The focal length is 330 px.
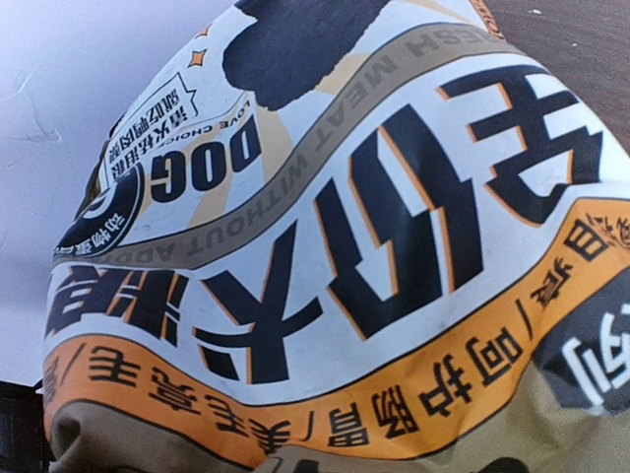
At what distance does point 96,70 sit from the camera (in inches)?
12.86

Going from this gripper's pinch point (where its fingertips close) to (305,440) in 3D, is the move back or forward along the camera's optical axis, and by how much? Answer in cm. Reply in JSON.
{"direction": "back", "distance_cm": 2.5}

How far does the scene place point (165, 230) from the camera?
0.11 meters

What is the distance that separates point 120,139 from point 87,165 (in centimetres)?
26.6

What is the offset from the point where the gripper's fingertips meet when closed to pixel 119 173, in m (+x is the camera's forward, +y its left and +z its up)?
(0.081, 0.121, 0.091)

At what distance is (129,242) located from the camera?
0.348 ft

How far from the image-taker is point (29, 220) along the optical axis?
1.060ft

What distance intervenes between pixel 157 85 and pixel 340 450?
0.21 m

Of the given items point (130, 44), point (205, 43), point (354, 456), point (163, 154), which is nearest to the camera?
point (354, 456)

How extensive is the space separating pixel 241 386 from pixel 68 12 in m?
0.46

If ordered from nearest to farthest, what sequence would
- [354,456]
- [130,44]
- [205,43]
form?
1. [354,456]
2. [205,43]
3. [130,44]

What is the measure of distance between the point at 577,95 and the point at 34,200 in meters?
0.57

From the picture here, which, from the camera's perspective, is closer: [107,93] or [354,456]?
[354,456]

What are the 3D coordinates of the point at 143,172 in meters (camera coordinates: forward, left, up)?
(0.125, 0.074, 0.026)

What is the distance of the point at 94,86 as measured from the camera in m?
0.33

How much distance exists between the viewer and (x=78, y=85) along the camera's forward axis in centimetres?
31.7

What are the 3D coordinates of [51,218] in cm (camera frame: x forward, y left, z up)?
(34.7, 35.9, 2.1)

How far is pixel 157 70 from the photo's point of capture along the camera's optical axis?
1.271 ft

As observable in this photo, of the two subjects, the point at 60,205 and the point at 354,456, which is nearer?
the point at 354,456

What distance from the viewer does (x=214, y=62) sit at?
0.526ft

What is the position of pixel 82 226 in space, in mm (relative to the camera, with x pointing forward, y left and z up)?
(107, 92, 3)

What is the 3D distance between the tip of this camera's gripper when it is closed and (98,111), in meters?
0.45

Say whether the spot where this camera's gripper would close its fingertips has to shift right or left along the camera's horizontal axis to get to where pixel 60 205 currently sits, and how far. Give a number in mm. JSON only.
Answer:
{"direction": "left", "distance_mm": 348}

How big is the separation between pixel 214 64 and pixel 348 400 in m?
0.17

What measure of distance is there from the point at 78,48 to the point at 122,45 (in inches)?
2.42

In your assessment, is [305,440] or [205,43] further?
[205,43]

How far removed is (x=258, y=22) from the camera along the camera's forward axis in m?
0.15
